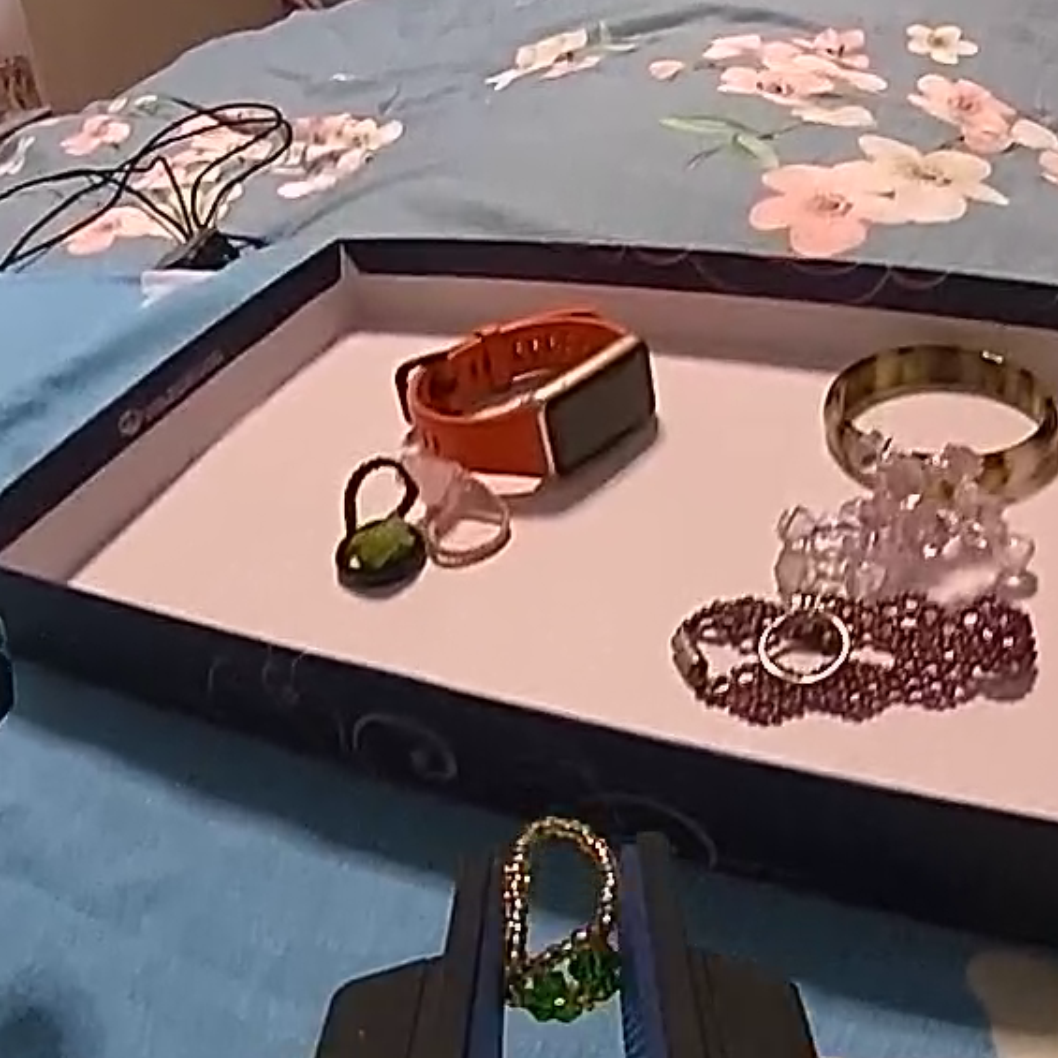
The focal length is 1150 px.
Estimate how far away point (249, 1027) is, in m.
0.184
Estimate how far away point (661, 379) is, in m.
0.329
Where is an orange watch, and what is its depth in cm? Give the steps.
Location: (551, 407)
Opposite edges: (410, 430), (650, 370)
Span in the image = sqrt((650 - 410)^2 + (430 - 370)^2) = 247 px
Actual span: about 6.5 cm
Depth = focal length * actual span / span in the image = 1150 * 6.5 / 247 = 30.3 cm
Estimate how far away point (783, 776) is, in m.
0.171
